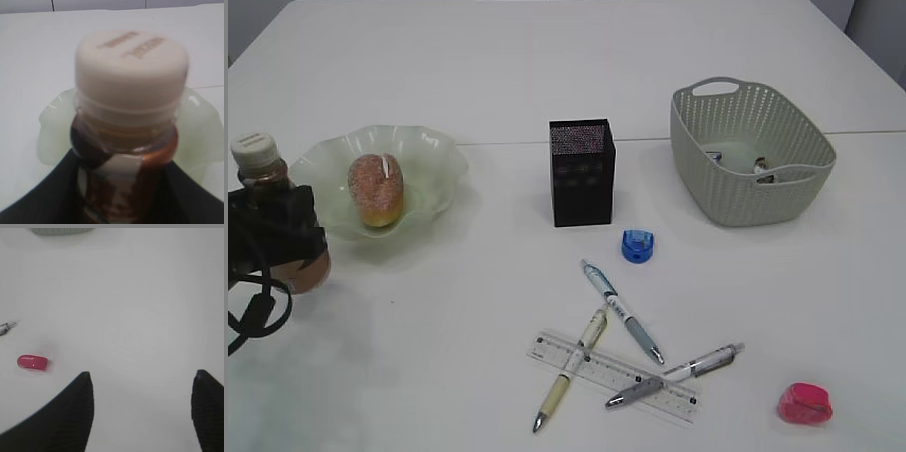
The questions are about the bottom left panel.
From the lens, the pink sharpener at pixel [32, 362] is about 35.3 cm away.
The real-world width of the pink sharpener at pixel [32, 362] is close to 1.9 cm.
